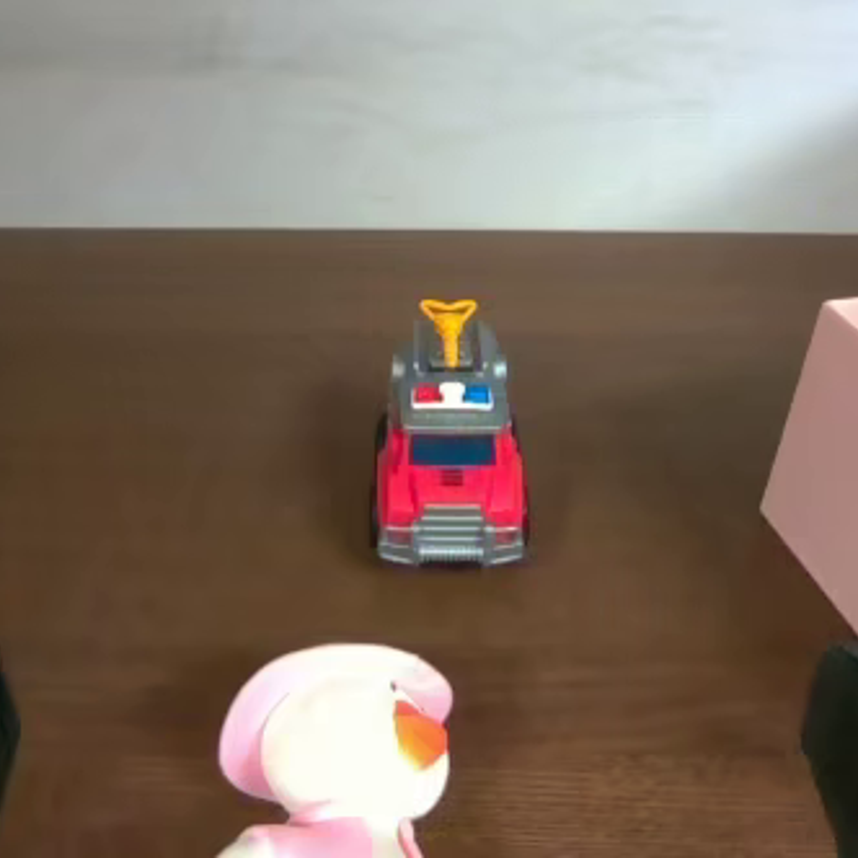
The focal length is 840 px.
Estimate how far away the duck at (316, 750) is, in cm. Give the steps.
Real size ≈ 6.7 cm
Edge pixels: (218, 750), (448, 750)
Size in pixels = 448 - 218 = 230 px
Depth = focal length * real size / size in pixels = 840 * 6.7 / 230 = 24.5 cm
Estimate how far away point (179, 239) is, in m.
0.62
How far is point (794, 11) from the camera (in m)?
0.54
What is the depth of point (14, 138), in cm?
60.2
